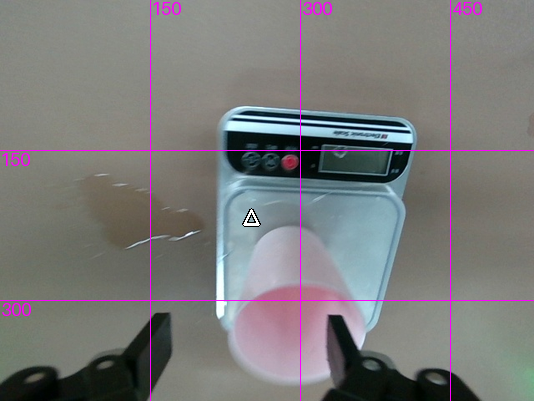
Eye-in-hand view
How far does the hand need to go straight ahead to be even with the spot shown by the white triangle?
9.5 cm
